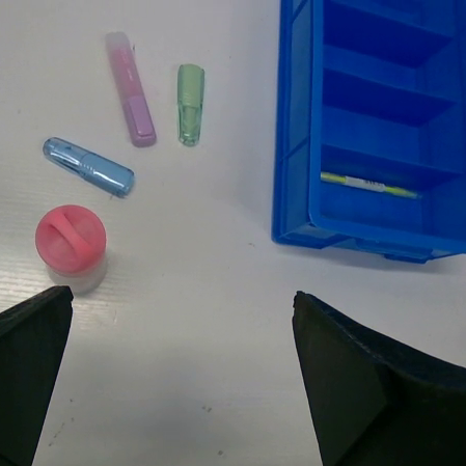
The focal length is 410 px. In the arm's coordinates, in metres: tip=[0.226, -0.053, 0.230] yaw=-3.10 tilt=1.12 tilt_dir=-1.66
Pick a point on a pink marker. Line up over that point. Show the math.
Pink marker: at (130, 88)
Going straight down, the gripper lands at: (123, 324)
Gap right in the picture ~ -0.007 m
Gap up in the picture ~ 0.223 m
Picture right, in the arm's axes = (cos(yaw), sin(yaw)) = (cos(-3.10), sin(-3.10)) = (-0.999, -0.042)
Picture up, in the arm's axes = (-sin(yaw), cos(yaw)) = (0.042, -0.999)
Move = gap right * picture right + gap up * picture up = -0.007 * (-0.999, -0.042) + 0.223 * (0.042, -0.999) = (0.016, -0.222) m
Target = tip + move = (0.226, -0.053) + (0.016, -0.222) = (0.242, -0.275) m
Distance to move = sqrt(0.016**2 + (-0.222)**2) = 0.223 m
Lined up to begin with (within 0.02 m)? 0.223 >= 0.02, so no
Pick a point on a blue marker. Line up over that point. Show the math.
Blue marker: at (87, 166)
Going straight down, the gripper lands at: (123, 324)
Gap right in the picture ~ -0.040 m
Gap up in the picture ~ 0.138 m
Picture right, in the arm's axes = (cos(yaw), sin(yaw)) = (cos(-3.10), sin(-3.10)) = (-0.999, -0.042)
Picture up, in the arm's axes = (-sin(yaw), cos(yaw)) = (0.042, -0.999)
Move = gap right * picture right + gap up * picture up = -0.040 * (-0.999, -0.042) + 0.138 * (0.042, -0.999) = (0.046, -0.136) m
Target = tip + move = (0.226, -0.053) + (0.046, -0.136) = (0.272, -0.189) m
Distance to move = sqrt(0.046**2 + (-0.136)**2) = 0.144 m
Lined up to begin with (within 0.02 m)? 0.144 >= 0.02, so no
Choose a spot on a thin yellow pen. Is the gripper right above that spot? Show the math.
Thin yellow pen: at (367, 185)
Going straight down, the gripper lands at: (123, 324)
Gap right in the picture ~ 0.253 m
Gap up in the picture ~ 0.155 m
Picture right, in the arm's axes = (cos(yaw), sin(yaw)) = (cos(-3.10), sin(-3.10)) = (-0.999, -0.042)
Picture up, in the arm's axes = (-sin(yaw), cos(yaw)) = (0.042, -0.999)
Move = gap right * picture right + gap up * picture up = 0.253 * (-0.999, -0.042) + 0.155 * (0.042, -0.999) = (-0.246, -0.165) m
Target = tip + move = (0.226, -0.053) + (-0.246, -0.165) = (-0.020, -0.218) m
Distance to move = sqrt((-0.246)**2 + (-0.165)**2) = 0.296 m
Lined up (within 0.02 m)? 0.296 >= 0.02, so no
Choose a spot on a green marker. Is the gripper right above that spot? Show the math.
Green marker: at (190, 105)
Going straight down, the gripper lands at: (123, 324)
Gap right in the picture ~ 0.054 m
Gap up in the picture ~ 0.216 m
Picture right, in the arm's axes = (cos(yaw), sin(yaw)) = (cos(-3.10), sin(-3.10)) = (-0.999, -0.042)
Picture up, in the arm's axes = (-sin(yaw), cos(yaw)) = (0.042, -0.999)
Move = gap right * picture right + gap up * picture up = 0.054 * (-0.999, -0.042) + 0.216 * (0.042, -0.999) = (-0.045, -0.218) m
Target = tip + move = (0.226, -0.053) + (-0.045, -0.218) = (0.181, -0.271) m
Distance to move = sqrt((-0.045)**2 + (-0.218)**2) = 0.223 m
Lined up (within 0.02 m)? 0.223 >= 0.02, so no
